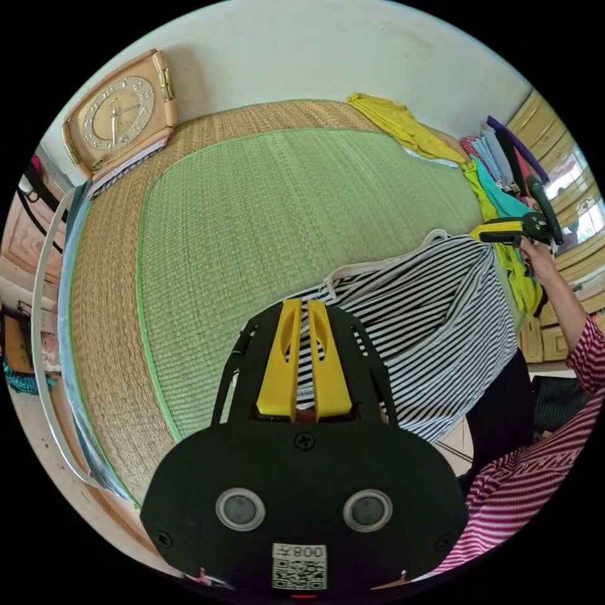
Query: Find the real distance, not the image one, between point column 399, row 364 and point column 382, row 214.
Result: ~350 millimeters
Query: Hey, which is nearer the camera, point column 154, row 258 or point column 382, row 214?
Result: Point column 154, row 258
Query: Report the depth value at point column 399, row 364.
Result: ~295 millimeters
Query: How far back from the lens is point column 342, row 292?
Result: ~317 millimeters
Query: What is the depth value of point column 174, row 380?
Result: ~254 millimeters
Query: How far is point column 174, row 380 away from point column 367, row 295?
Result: ~398 millimeters
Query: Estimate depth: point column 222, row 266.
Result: ~310 millimeters
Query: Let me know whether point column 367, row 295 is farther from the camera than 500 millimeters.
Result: No
